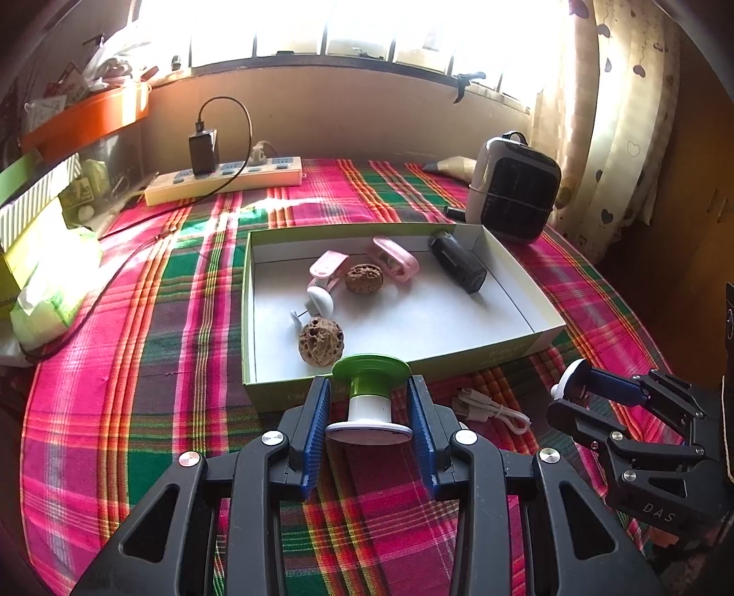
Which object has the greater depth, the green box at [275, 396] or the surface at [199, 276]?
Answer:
The surface at [199, 276] sits farther back.
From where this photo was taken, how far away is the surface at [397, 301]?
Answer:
Approximately 0.234 m.
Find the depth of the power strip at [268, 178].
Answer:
0.358 m.
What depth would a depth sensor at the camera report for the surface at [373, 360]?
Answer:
The depth is 0.110 m.
